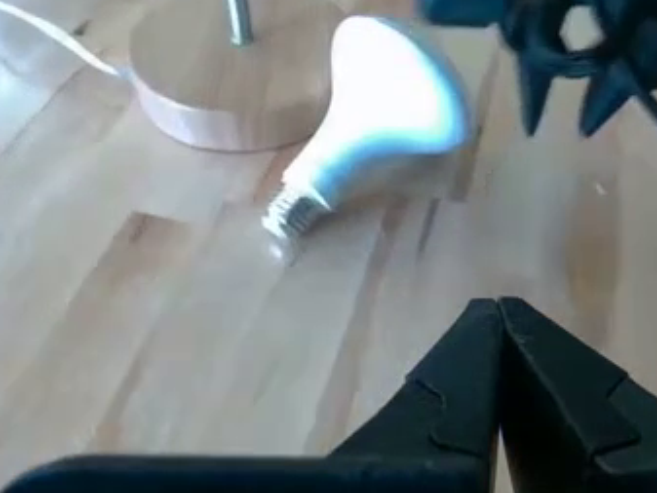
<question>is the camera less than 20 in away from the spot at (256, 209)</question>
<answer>Yes.</answer>
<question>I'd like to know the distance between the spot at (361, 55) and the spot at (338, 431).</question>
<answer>Just about 6.5 in.</answer>
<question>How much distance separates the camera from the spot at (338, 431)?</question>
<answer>Depth: 11.1 in.</answer>
